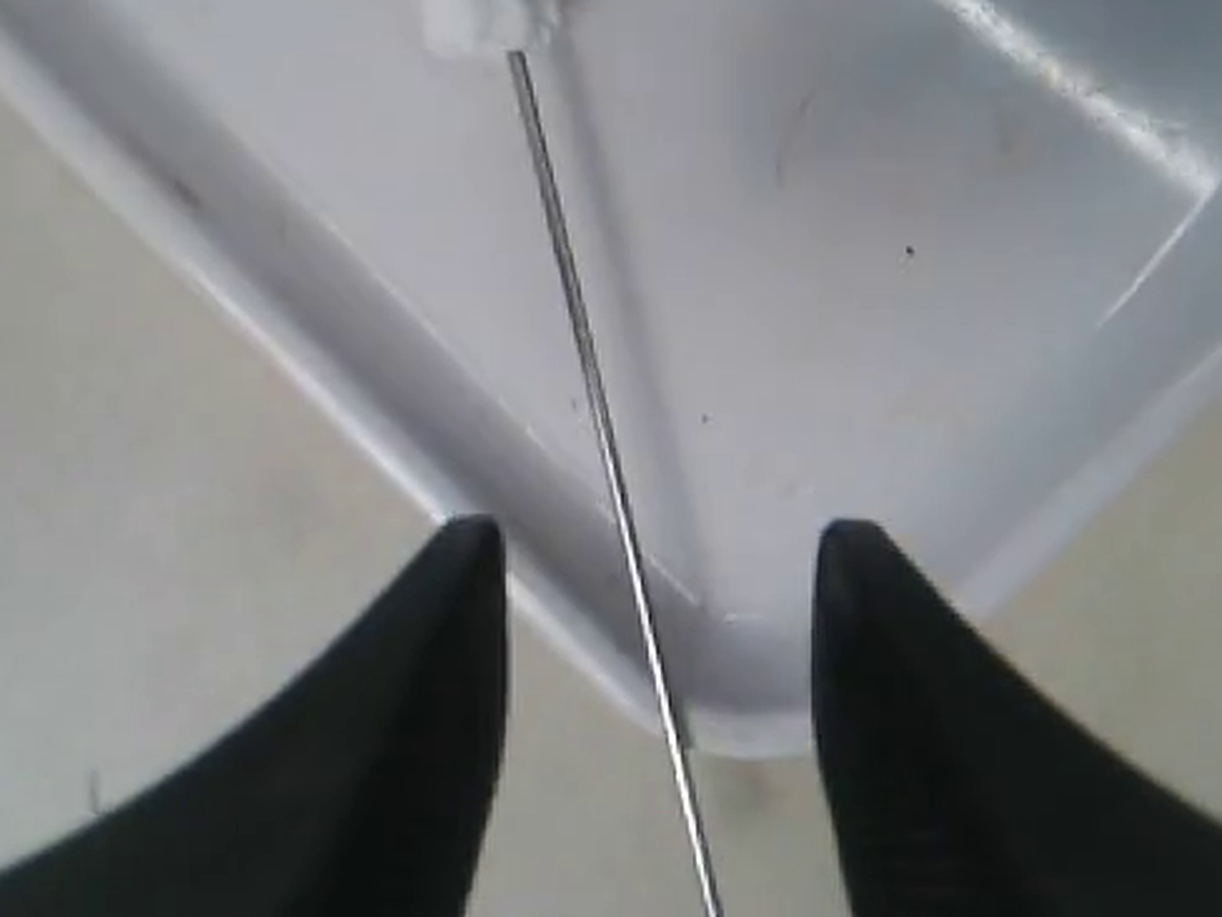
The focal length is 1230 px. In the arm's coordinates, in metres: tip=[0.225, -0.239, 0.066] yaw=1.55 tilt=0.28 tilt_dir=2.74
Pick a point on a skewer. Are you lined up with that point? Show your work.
Skewer: at (584, 336)
Going straight down, the gripper lands at: (615, 440)
Error right in the image: about -0.004 m
Error up in the image: about 0.016 m
Image right, in the arm's axes = (cos(yaw), sin(yaw)) = (cos(1.55), sin(1.55)) = (0.021, 1.000)
Image up, in the arm's axes = (-sin(yaw), cos(yaw)) = (-1.000, 0.021)
Move = error right * image right + error up * image up = -0.004 * (0.021, 1.000) + 0.016 * (-1.000, 0.021) = (-0.016, -0.004) m
Goal = tip + move = (0.225, -0.239) + (-0.016, -0.004) = (0.209, -0.243) m
Distance to move = sqrt((-0.016)^2 + (-0.004)^2) = 0.016 m
Lined up (within 0.02 m)? 0.016 < 0.02, so yes
